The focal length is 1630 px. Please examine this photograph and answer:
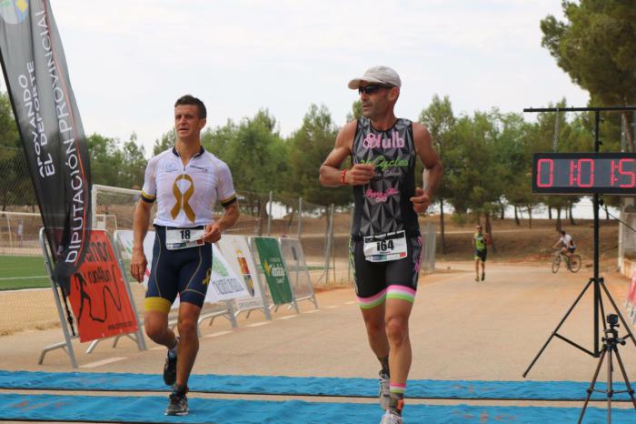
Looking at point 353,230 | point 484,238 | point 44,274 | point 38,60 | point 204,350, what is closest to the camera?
point 353,230

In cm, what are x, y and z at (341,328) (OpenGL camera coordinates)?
(33, -166, -2320)

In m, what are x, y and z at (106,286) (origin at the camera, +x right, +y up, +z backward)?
(-2.22, -0.78, -17.11)

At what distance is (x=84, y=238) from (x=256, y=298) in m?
10.6

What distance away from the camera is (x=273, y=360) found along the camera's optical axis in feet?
53.8

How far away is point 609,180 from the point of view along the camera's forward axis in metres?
15.8

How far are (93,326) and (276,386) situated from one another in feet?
13.1

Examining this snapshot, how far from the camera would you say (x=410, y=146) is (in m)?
10.3

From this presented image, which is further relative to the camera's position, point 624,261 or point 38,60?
point 624,261

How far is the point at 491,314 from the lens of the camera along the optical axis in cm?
2878

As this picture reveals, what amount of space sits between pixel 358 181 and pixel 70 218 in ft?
19.7

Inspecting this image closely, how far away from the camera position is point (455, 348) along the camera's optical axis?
61.3ft

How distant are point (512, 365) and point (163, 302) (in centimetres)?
549

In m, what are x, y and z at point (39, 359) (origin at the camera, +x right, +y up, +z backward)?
(-2.75, -1.46, -16.06)

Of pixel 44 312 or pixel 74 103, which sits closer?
pixel 74 103

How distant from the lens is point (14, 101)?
1418 cm

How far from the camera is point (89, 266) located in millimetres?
16522

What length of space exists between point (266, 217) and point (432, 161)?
27796 millimetres

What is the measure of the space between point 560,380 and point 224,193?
384 centimetres

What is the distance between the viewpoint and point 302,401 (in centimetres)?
1134

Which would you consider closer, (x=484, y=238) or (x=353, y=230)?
(x=353, y=230)

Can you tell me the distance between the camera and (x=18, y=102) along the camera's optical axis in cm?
1428

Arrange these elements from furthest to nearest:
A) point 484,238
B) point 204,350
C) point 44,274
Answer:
point 484,238, point 44,274, point 204,350
